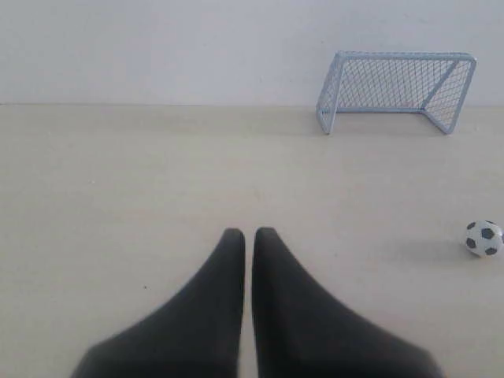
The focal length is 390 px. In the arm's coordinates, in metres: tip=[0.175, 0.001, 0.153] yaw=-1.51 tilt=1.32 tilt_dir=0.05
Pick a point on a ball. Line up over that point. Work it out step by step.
Ball: at (482, 239)
Going straight down, the gripper lands: below the image
Error right in the image ≈ 0.224 m
Error up in the image ≈ 0.187 m
Image right, in the arm's axes = (cos(yaw), sin(yaw)) = (cos(-1.51), sin(-1.51)) = (0.061, -0.998)
Image up, in the arm's axes = (-sin(yaw), cos(yaw)) = (0.998, 0.061)
Move = error right × image right + error up × image up = 0.224 × (0.061, -0.998) + 0.187 × (0.998, 0.061) = (0.200, -0.212) m
Goal = tip + move = (0.175, 0.001) + (0.200, -0.212) = (0.375, -0.211) m
Length of the move = √(0.200² + (-0.212)²) = 0.291 m
Lined up to begin with (within 0.02 m)? 0.291 ≥ 0.02, so no
